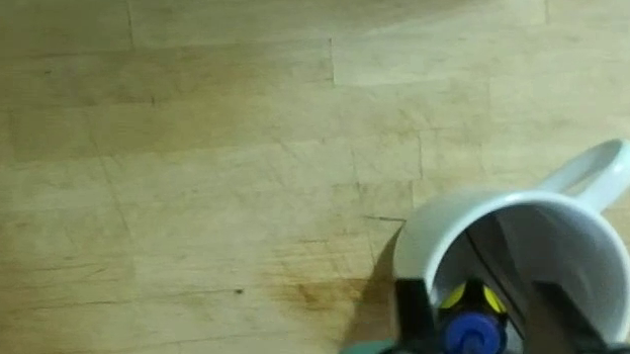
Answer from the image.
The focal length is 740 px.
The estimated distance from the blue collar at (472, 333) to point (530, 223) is 6.8 centimeters.
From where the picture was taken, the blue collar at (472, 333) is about 26.4 centimeters away.
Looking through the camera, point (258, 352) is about 36.1 centimeters away.
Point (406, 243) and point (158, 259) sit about 12.0 centimeters from each other.
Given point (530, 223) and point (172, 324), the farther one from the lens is point (172, 324).
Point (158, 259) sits 35.6 centimeters from the camera.
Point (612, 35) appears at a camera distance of 36.3 centimeters.
